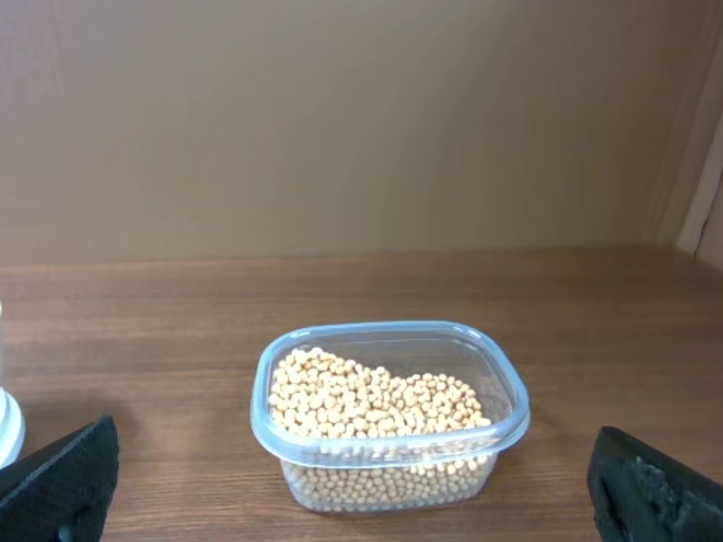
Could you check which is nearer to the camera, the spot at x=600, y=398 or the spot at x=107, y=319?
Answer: The spot at x=600, y=398
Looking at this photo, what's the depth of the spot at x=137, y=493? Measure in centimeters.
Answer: 30.3 cm
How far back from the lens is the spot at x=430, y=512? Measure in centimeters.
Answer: 29.5 cm
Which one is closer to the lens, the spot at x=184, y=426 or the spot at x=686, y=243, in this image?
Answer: The spot at x=184, y=426
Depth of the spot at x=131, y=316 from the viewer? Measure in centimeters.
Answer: 49.4 cm
